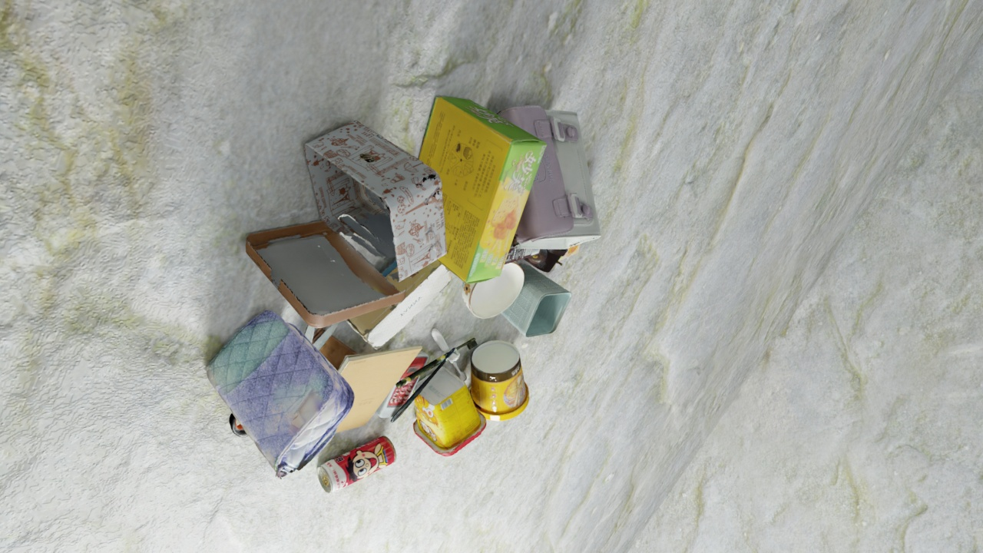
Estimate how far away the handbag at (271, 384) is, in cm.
90.6
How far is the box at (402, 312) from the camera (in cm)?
105.3
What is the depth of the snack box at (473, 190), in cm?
96.4
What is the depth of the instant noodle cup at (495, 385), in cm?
134.8
